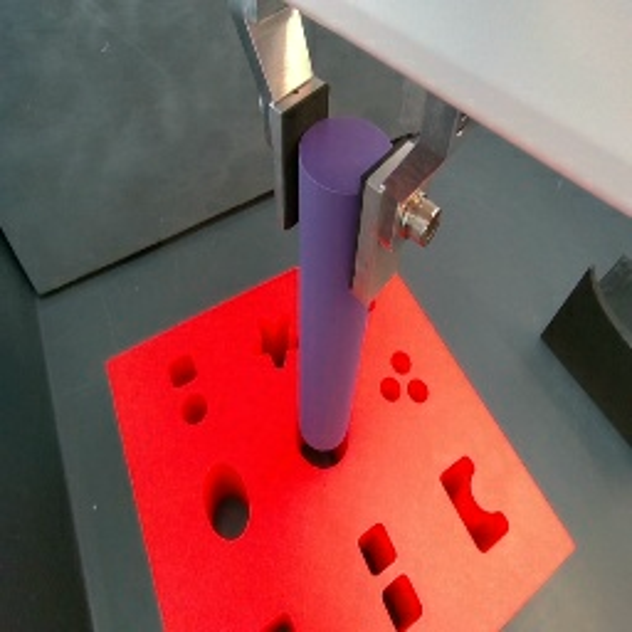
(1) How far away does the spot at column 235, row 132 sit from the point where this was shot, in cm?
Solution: Maybe 40.2 cm.
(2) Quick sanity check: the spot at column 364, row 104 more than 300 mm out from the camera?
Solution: Yes
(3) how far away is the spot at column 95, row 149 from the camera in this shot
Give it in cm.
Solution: I'd estimate 35.2 cm.
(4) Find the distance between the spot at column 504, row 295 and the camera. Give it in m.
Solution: The depth is 0.392 m.
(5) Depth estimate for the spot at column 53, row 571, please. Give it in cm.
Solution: Estimated at 23.4 cm.
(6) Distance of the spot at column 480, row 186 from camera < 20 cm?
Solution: No
